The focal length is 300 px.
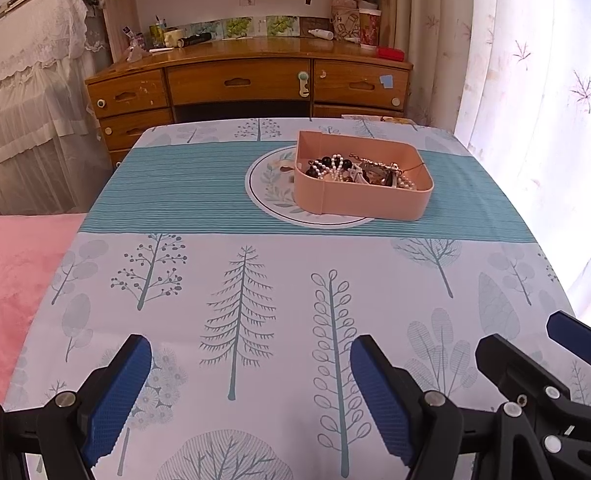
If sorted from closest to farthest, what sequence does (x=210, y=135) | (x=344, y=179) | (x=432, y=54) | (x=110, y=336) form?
1. (x=110, y=336)
2. (x=344, y=179)
3. (x=210, y=135)
4. (x=432, y=54)

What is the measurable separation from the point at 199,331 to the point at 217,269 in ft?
0.236

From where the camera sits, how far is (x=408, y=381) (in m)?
0.085

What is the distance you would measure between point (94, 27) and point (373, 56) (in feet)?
3.745

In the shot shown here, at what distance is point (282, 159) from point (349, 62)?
25.35 inches

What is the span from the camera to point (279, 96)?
0.945 m

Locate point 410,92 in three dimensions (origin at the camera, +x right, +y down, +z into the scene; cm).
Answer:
(43.6, -53.5, 95.2)

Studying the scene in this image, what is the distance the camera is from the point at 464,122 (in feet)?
2.233

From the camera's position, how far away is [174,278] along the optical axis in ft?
0.946

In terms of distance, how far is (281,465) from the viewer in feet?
0.567

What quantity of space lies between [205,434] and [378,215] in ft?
0.987

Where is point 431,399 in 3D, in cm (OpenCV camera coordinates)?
(4.3, 4.7, 7.5)

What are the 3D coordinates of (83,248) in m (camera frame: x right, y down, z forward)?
(-0.266, 0.008, 0.311)

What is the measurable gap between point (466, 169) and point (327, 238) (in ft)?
1.107

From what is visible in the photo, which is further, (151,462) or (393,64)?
(393,64)

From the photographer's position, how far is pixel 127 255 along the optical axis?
0.308 metres

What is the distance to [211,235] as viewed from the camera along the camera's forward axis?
334mm

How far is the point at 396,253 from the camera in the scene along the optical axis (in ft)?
1.067

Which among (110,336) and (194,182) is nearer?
(110,336)

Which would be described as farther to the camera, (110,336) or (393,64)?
(393,64)

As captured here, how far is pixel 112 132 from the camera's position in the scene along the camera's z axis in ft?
3.229

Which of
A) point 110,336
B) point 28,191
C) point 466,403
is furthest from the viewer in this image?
point 28,191

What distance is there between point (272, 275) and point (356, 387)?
5.35 inches
